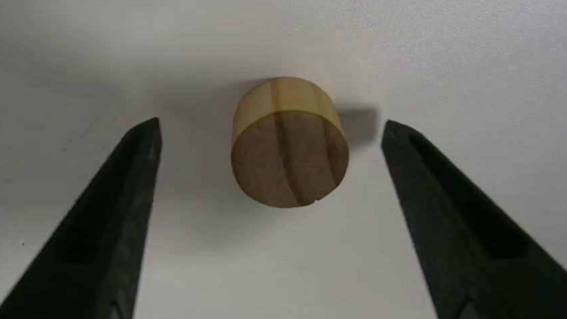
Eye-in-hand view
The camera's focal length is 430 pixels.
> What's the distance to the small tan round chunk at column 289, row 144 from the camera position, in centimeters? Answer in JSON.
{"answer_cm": 11.4}
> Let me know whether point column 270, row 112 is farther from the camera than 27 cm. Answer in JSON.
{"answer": false}
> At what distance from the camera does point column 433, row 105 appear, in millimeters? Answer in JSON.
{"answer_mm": 133}
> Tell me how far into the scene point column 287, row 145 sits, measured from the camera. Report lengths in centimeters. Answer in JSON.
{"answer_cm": 11.4}
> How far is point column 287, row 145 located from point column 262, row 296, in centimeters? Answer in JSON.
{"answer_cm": 8.6}
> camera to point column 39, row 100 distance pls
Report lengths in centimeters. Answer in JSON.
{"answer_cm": 12.3}
